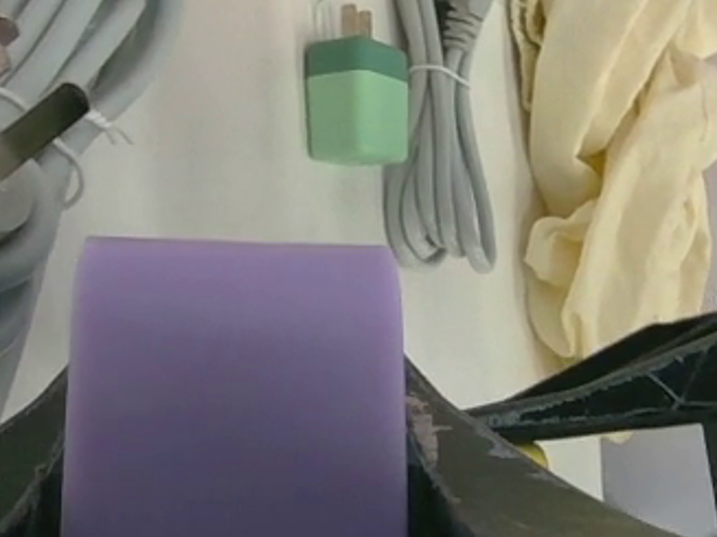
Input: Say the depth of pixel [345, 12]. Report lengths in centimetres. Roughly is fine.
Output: Approximately 37 centimetres
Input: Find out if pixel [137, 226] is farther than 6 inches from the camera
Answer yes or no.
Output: Yes
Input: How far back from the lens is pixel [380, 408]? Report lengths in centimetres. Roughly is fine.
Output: Approximately 10 centimetres
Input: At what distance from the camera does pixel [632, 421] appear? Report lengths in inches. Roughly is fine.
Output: Approximately 8 inches
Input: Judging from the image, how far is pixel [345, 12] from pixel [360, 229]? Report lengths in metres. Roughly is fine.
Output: Approximately 0.09 metres
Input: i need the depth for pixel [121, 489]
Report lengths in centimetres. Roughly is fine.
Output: Approximately 9 centimetres
